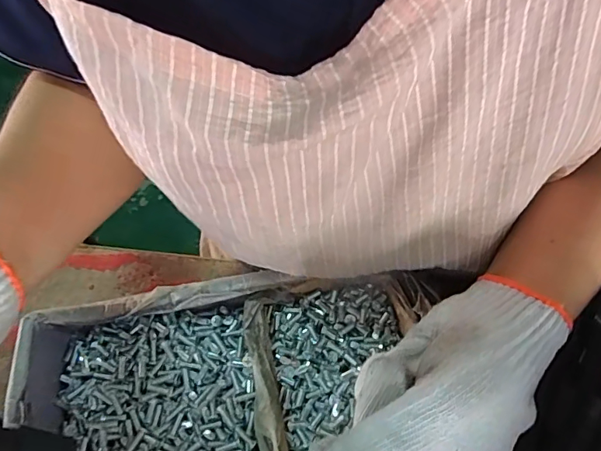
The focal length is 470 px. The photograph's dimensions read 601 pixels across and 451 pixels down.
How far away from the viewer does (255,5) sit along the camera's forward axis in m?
0.188

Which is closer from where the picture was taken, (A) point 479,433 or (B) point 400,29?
(B) point 400,29

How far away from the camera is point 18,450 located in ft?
0.638

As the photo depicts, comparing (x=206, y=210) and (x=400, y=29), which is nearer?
(x=400, y=29)

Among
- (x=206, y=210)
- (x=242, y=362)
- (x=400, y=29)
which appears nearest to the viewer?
(x=400, y=29)

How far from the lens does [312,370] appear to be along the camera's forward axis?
0.296 metres

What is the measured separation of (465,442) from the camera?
0.627ft

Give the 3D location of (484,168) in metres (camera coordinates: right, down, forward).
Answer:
(0.086, -0.026, 0.217)

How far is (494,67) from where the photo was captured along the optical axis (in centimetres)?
18.4

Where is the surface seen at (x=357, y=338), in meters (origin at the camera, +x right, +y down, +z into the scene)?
(0.039, 0.077, 0.307)

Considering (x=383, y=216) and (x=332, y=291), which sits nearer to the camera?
(x=383, y=216)

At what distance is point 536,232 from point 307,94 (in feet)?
0.513

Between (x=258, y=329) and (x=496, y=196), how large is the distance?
16.8 cm

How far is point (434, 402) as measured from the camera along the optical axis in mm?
191

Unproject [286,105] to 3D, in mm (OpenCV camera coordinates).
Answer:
(-5, -44, 181)

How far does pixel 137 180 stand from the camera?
1.101ft

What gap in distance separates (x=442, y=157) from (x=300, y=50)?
74 mm

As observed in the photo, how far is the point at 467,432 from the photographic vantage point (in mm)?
191

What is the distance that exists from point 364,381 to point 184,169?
13.0cm

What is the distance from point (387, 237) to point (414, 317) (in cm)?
7.1

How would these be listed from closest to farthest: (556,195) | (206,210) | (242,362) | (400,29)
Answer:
(400,29) → (206,210) → (556,195) → (242,362)

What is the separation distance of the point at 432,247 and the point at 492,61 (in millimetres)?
106

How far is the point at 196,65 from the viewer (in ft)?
0.555
